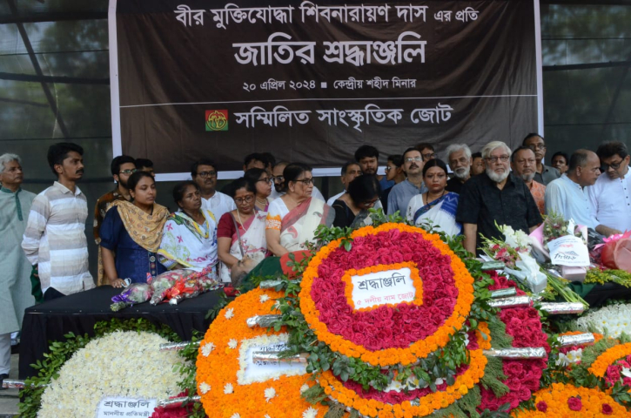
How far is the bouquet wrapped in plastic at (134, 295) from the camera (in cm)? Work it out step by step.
Opposite edges: (110, 306), (153, 291)
Real size ≈ 24.4 cm
Size in pixels = √((153 - 110)² + (306 - 291)²) = 46 px
Focal length ≈ 550 px
Depth = focal length × real size / size in pixels = 550 × 24.4 / 46 = 291.7 cm
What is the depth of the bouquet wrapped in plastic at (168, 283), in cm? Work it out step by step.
Opposite edges: (151, 304), (191, 269)
Real size ≈ 29.2 cm
Size in pixels = √((191 - 151)² + (304 - 269)²) = 53 px
Depth = focal length × real size / size in pixels = 550 × 29.2 / 53 = 303.0 cm
